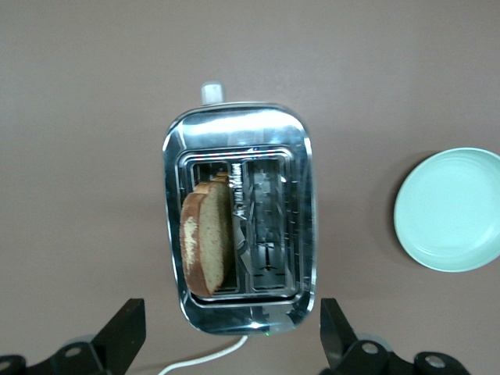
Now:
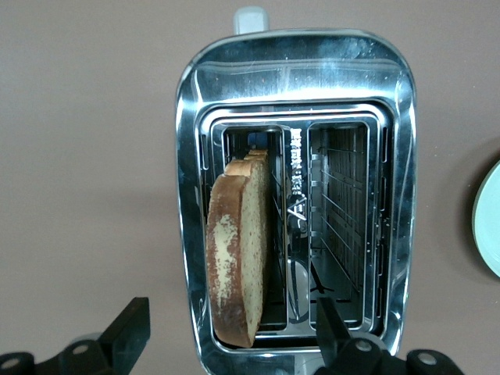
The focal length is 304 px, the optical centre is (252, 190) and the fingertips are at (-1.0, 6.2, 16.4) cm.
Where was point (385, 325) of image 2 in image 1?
[302, 287]
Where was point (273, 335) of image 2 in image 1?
[229, 295]
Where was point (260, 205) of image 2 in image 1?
[219, 210]
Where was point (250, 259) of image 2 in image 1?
[208, 243]
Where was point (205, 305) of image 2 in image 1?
[182, 272]
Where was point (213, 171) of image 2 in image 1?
[187, 190]
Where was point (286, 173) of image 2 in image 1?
[231, 190]
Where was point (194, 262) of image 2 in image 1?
[177, 248]
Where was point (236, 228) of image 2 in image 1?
[196, 224]
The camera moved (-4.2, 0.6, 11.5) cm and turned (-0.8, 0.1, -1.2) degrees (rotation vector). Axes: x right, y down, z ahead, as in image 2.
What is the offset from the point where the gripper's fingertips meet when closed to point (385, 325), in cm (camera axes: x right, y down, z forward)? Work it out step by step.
In image 1: (302, 287)
Lens distortion: small
Corrected for the turn = (302, 287) rotated by (0.8, -0.1, 1.2) degrees = (299, 283)
Disparity in x = 299 − 385 = -86 px
Pixels from centre = 299 − 252 = 47 px
Depth = (focal length × move right − pixels from centre × move ahead) ÷ disparity = (304 × (-4.2) − 47 × 11.5) ÷ (-86) = (-1276.8 − 540.5) ÷ (-86) = -1817.3 ÷ (-86) = 21.1 cm
Right of the camera ≈ 9.4 cm
Down from the camera ≈ 9.5 cm
Offset = (right, down, depth) − fingertips = (9.4, 9.5, 21.1) − (-1.0, 6.2, 16.4) = (10.4, 3.3, 4.7) cm
Between the fingers? no
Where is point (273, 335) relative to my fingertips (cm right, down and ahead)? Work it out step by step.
In image 1: (229, 295)
Lens distortion: small
Corrected for the turn = (229, 295) rotated by (0.8, -0.1, 1.2) degrees = (226, 290)
Disparity in x = 226 − 273 = -47 px
Pixels from centre = 226 − 252 = -26 px
Depth = (focal length × move right − pixels from centre × move ahead) ÷ disparity = (304 × (-4.2) − (-26) × 11.5) ÷ (-47) = (-1276.8 − (-299)) ÷ (-47) = -977.8 ÷ (-47) = 20.8 cm
Right of the camera = (x − centre x) × depth ÷ focal length = (273 − 252) × 20.8 ÷ 304 = 1.4 cm
Down from the camera = (y − centre y) × depth ÷ focal length = (335 − 190) × 20.8 ÷ 304 = 9.9 cm
Offset = (right, down, depth) − fingertips = (1.4, 9.9, 20.8) − (-1.0, 6.2, 16.4) = (2.4, 3.7, 4.4) cm
Between the fingers? no
